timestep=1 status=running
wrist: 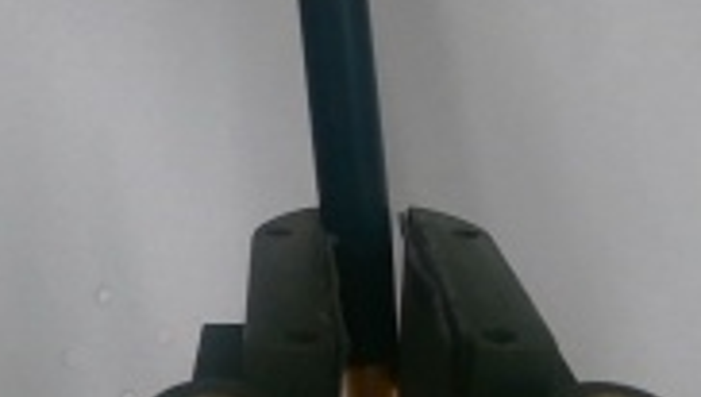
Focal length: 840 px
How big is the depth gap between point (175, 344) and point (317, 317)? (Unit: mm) 91
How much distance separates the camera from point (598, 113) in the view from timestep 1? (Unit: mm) 212
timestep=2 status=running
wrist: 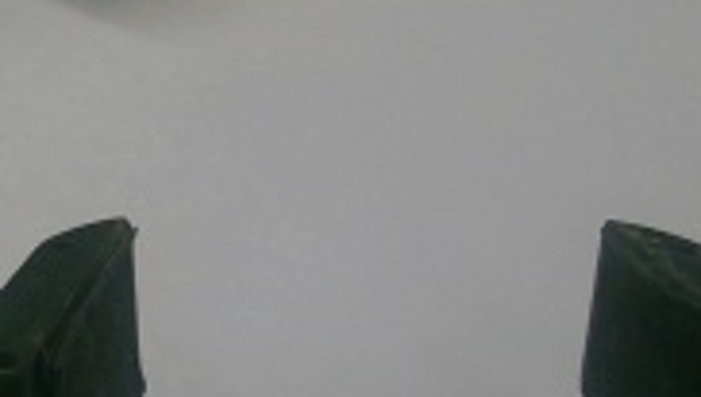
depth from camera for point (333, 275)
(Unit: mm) 221
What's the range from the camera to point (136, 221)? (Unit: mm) 244
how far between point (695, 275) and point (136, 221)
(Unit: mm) 185
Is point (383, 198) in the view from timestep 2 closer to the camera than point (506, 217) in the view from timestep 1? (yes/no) no
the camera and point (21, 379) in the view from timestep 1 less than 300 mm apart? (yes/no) yes
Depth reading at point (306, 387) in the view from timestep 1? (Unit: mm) 75
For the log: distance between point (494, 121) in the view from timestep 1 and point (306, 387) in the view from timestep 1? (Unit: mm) 140
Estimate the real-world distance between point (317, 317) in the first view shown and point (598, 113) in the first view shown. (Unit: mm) 150
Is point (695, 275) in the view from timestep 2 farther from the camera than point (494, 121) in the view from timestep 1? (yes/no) no
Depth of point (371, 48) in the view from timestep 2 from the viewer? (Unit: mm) 319
